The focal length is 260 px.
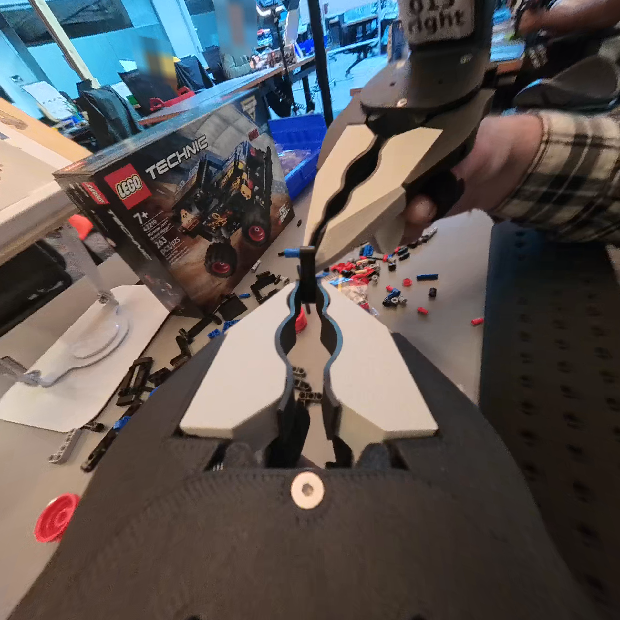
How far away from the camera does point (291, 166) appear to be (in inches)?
20.72

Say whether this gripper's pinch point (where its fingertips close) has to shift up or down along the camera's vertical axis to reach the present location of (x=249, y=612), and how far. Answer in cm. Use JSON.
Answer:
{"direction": "down", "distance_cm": 5.8}

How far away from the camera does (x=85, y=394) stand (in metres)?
0.30

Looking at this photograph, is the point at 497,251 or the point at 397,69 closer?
the point at 397,69

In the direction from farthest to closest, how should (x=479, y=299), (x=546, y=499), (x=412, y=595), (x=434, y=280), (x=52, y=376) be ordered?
(x=52, y=376), (x=434, y=280), (x=479, y=299), (x=546, y=499), (x=412, y=595)

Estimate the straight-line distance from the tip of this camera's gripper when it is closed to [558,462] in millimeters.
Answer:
189

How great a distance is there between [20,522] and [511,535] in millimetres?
368

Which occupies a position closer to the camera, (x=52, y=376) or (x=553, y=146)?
(x=553, y=146)

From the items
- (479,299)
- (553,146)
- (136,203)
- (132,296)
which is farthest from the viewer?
(132,296)

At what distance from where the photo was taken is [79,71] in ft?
14.89

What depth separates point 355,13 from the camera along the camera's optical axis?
4.11 m

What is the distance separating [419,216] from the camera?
0.536 feet

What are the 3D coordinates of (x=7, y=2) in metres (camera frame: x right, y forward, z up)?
(-4.813, 4.140, 4.900)

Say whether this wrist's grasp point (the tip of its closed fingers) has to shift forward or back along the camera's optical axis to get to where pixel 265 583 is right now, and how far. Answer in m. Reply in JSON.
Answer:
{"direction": "back", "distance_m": 0.113}

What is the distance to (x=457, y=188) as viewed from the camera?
167mm

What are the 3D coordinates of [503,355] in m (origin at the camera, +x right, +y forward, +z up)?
(0.159, 0.214, -0.038)

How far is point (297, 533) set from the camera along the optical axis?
4.4 cm

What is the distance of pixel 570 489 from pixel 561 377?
7.6cm

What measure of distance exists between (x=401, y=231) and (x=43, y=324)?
569 mm

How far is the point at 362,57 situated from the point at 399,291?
18.981 ft

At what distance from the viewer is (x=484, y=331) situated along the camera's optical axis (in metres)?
0.25

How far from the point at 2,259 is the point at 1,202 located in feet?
0.18

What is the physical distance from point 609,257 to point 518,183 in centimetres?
14.1

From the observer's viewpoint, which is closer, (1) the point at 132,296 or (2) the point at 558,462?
(2) the point at 558,462

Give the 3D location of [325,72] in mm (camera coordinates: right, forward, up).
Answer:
(77, 1250, 1141)

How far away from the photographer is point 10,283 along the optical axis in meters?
1.00

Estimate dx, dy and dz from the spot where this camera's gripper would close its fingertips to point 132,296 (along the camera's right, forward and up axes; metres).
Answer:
(-0.288, 0.269, 0.007)
